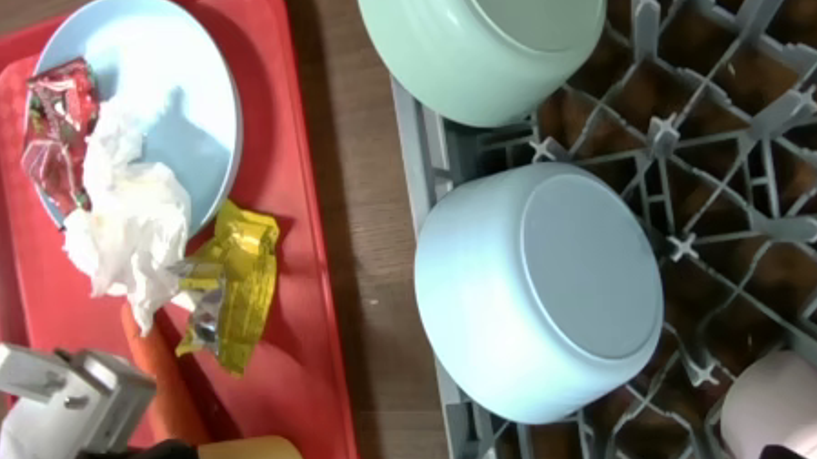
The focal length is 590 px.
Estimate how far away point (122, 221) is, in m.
0.378
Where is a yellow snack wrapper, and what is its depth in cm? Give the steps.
Location: (228, 272)
Edge pixels: (205, 346), (250, 212)
Size in the image = √((250 - 205)² + (346 - 212)²) = 141 px
Physical size ≈ 9.1 cm
Distance from the camera = focal length · physical size / size in the image = 590 · 9.1 / 141 = 38.1 cm
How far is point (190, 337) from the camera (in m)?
0.377
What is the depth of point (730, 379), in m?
0.319
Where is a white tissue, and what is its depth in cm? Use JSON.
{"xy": [126, 237], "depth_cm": 37.7}
